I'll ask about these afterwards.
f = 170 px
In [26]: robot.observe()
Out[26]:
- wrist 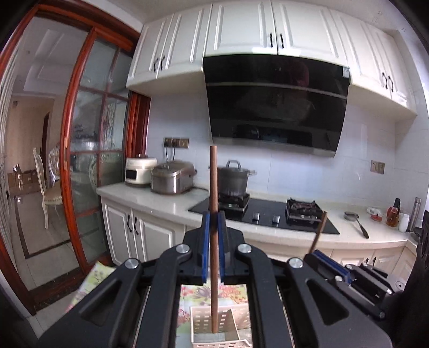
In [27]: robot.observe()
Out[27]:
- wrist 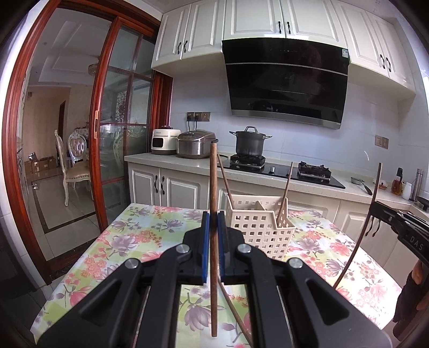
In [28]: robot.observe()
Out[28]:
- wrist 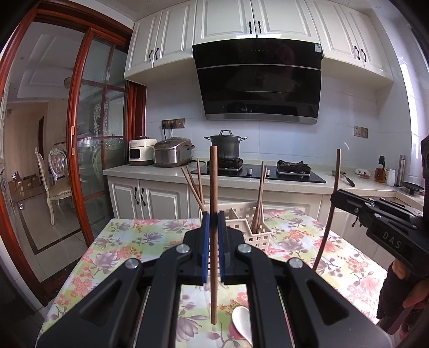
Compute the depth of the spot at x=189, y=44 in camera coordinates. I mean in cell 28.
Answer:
That's 95.1 cm.
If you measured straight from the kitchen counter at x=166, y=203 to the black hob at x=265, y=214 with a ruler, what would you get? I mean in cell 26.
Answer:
It's about 56.5 cm.
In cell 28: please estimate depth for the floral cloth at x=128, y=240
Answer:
It's 44.0 cm away.
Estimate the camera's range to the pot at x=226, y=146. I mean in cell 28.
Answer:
About 105.3 cm from the camera.
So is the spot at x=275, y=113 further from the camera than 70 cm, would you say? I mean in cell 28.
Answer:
Yes.
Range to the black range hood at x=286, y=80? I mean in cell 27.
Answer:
Somewhere near 93.6 cm.
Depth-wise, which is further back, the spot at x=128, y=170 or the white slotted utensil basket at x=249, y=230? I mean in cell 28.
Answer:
The spot at x=128, y=170 is farther.
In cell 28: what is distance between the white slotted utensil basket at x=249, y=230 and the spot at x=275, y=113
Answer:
approx 108.6 cm
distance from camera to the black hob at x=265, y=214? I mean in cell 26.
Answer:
86.0 cm, roughly.
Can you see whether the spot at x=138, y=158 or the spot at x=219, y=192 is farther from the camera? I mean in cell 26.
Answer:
The spot at x=138, y=158 is farther.
